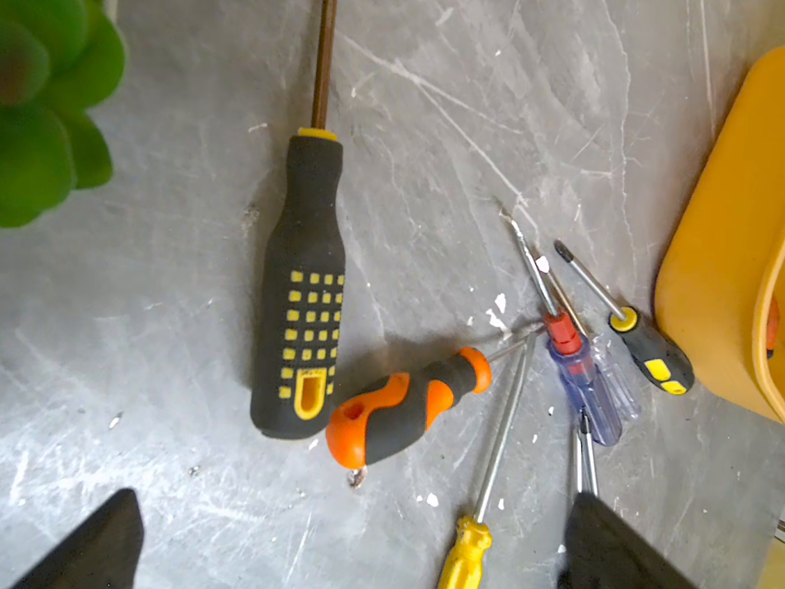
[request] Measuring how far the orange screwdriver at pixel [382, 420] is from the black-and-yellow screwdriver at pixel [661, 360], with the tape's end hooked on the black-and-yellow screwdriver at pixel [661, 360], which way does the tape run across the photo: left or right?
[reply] left
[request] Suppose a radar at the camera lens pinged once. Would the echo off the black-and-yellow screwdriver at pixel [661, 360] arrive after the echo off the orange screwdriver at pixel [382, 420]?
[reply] yes
